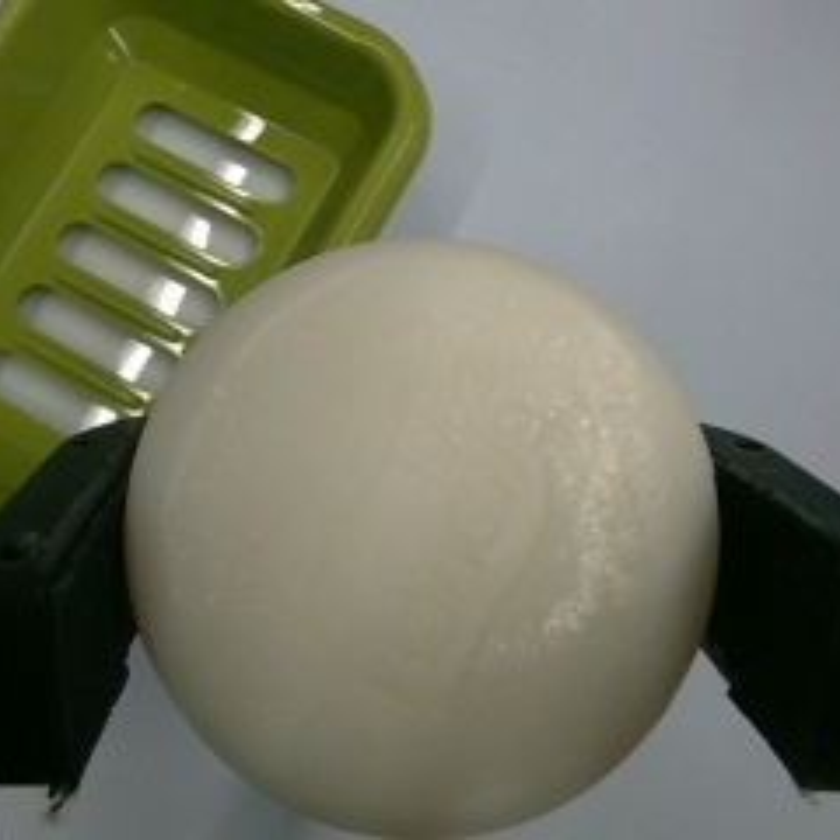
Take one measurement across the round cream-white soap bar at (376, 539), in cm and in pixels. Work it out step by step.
Actual size ≈ 6.1 cm
Edge pixels: (127, 539), (715, 539)
Size in the image = 715 − 127 = 588 px
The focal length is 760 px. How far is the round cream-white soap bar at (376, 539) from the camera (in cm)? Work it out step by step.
Distance = focal length × actual size / size in the image = 760 × 6.1 / 588 = 7.9 cm
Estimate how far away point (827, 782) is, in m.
0.07
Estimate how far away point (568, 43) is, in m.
0.20
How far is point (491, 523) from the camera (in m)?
0.07
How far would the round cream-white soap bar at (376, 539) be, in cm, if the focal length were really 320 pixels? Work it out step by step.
Distance = focal length × actual size / size in the image = 320 × 6.1 / 588 = 3.3 cm
